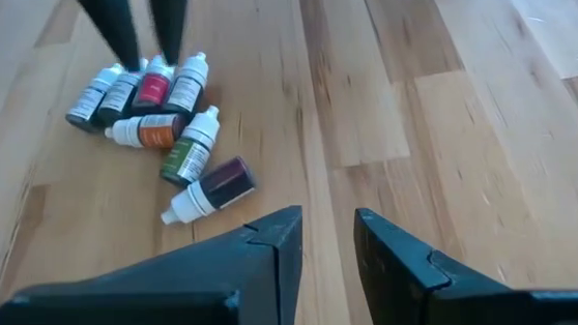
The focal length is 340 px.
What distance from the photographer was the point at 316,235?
161mm

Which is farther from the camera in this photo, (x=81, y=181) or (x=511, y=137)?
(x=81, y=181)

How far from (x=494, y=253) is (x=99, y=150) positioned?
22.3 centimetres

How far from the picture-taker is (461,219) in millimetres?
151

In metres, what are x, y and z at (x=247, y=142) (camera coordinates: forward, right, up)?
(0.193, -0.024, 0.012)

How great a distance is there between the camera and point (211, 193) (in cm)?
16.5

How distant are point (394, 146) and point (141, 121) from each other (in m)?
0.140

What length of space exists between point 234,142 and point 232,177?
3.5 cm

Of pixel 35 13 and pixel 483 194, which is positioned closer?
pixel 483 194

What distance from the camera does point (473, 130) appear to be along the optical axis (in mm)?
171

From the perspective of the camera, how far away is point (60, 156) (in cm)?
21.5

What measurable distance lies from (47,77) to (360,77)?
23.0 centimetres

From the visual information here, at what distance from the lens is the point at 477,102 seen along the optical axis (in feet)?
0.583

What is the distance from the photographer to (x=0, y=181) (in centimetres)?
21.5

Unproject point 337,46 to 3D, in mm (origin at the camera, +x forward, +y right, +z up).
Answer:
(215, 31, 75)

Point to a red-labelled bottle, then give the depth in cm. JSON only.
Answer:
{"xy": [154, 88], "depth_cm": 20.3}

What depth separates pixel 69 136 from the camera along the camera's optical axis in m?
0.221

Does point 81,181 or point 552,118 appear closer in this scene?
point 552,118
